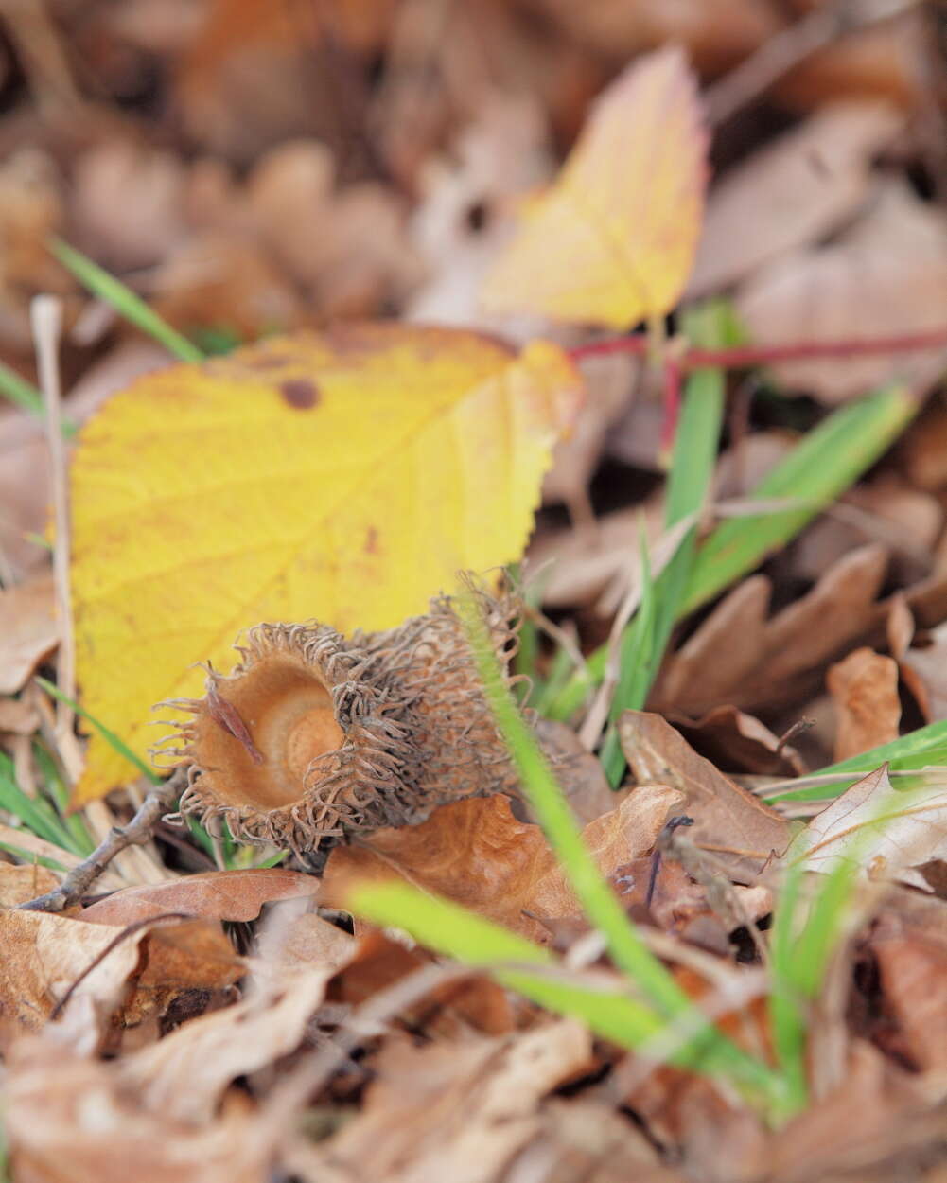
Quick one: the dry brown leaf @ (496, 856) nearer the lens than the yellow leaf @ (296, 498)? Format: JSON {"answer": true}
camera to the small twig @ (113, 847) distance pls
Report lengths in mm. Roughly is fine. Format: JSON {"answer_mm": 196}
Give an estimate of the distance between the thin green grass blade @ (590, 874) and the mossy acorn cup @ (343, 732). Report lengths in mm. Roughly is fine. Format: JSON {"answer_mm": 47}
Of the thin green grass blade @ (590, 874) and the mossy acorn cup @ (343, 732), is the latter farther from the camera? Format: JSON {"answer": true}
